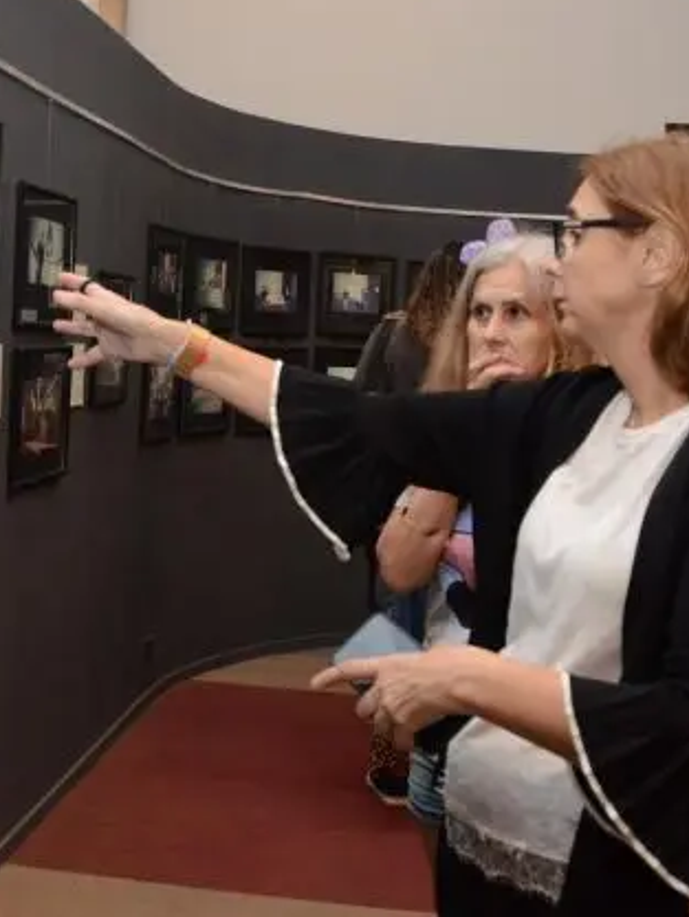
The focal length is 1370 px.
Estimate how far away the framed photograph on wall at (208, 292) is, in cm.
573.0
